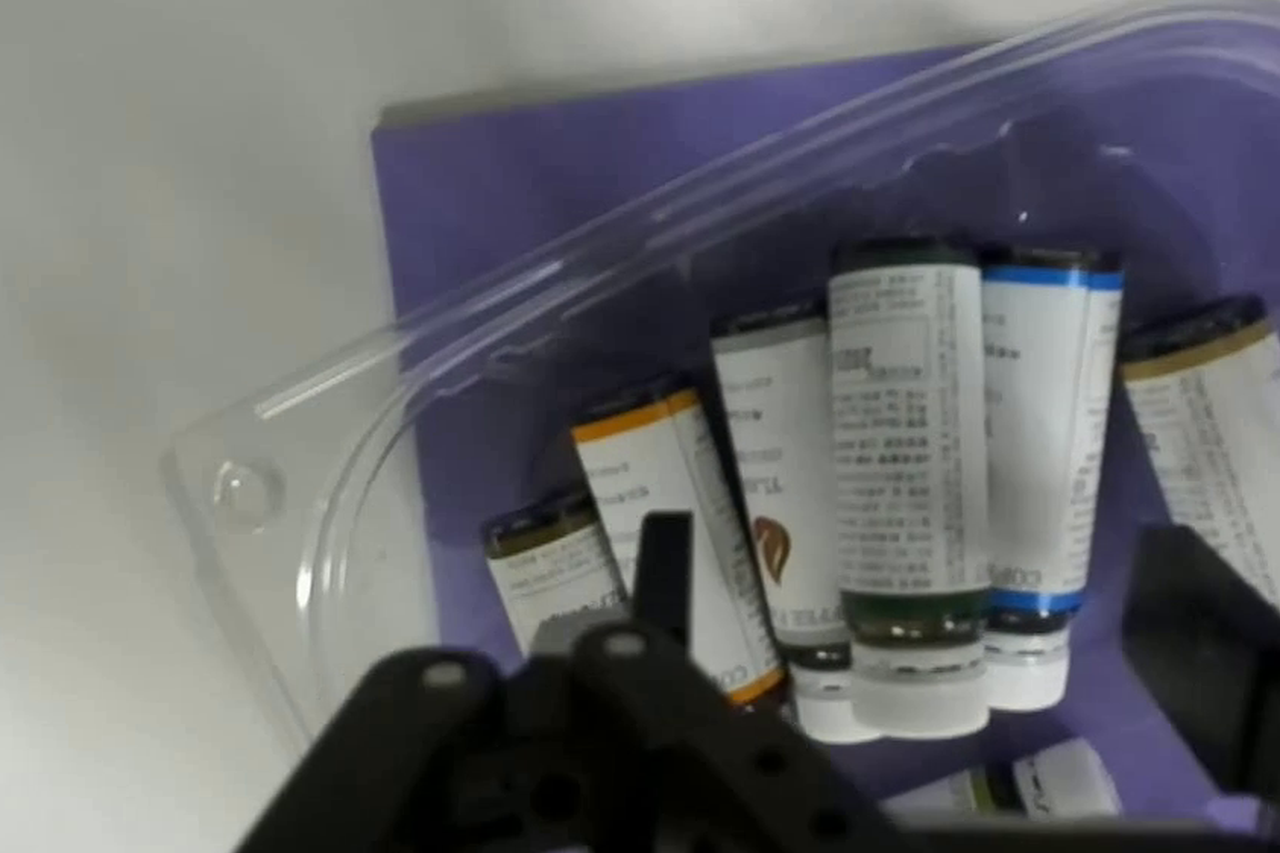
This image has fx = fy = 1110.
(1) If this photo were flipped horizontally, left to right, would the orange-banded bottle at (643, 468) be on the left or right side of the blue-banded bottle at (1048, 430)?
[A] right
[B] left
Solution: A
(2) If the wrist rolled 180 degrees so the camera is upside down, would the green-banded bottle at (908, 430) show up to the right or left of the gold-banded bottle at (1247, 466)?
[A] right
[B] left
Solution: A
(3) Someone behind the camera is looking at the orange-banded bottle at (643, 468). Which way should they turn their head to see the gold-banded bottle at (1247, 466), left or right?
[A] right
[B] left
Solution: A
